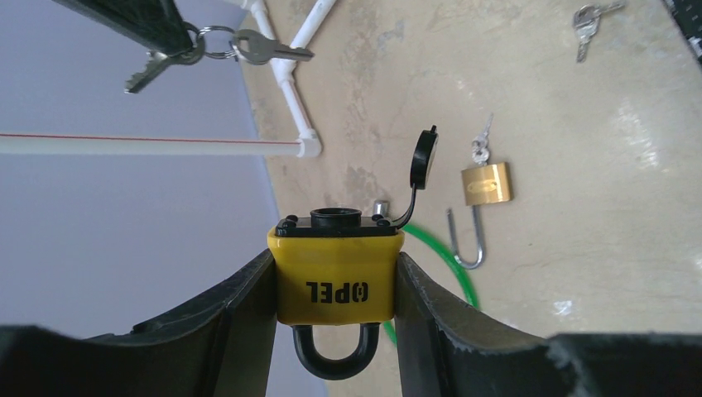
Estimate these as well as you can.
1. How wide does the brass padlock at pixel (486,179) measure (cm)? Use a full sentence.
In reality, the brass padlock at pixel (486,179) is 5.3cm wide.
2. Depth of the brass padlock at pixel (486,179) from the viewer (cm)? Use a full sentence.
Measured from the camera, the brass padlock at pixel (486,179) is 41.9cm away.
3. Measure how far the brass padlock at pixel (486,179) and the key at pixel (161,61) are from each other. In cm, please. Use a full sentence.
Taking depth into account, the brass padlock at pixel (486,179) and the key at pixel (161,61) are 35.8cm apart.
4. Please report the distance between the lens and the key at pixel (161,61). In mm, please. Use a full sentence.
From the lens, the key at pixel (161,61) is about 154mm away.
